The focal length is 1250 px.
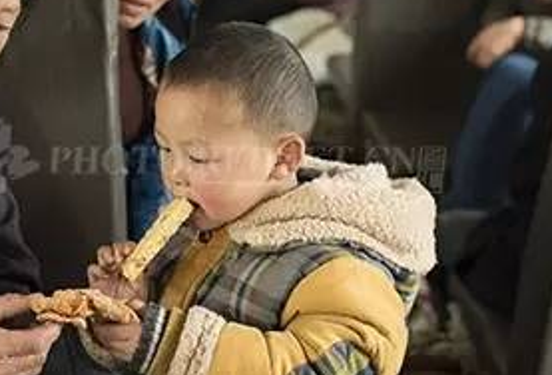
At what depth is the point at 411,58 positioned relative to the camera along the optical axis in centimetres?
303

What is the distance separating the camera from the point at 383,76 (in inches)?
120

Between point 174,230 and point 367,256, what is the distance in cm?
20

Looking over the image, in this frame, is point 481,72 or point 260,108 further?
point 481,72

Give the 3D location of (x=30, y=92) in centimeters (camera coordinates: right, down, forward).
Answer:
(-32, -12, 162)

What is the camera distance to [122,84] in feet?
6.18

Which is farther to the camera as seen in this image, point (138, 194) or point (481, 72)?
point (481, 72)

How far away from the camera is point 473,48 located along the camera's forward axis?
2.65 meters

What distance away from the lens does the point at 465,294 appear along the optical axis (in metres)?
2.27

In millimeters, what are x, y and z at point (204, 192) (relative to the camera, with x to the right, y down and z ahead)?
(-73, 5, 1272)

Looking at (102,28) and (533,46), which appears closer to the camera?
(102,28)

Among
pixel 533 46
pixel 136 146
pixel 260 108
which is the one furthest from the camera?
pixel 533 46

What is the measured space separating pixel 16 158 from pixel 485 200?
128cm

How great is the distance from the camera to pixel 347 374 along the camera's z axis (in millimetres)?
1210

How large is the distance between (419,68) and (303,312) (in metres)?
1.87

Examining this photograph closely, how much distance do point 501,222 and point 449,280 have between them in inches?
7.1

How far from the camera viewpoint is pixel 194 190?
1.27 metres

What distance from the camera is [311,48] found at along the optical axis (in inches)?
149

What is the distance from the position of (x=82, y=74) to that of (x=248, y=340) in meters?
0.55

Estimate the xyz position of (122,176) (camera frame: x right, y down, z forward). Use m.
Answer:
(-0.21, -0.01, 1.71)

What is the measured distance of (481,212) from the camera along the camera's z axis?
8.28 feet

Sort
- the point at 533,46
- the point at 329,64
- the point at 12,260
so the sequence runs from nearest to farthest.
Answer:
the point at 12,260
the point at 533,46
the point at 329,64

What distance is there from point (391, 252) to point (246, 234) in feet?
0.49
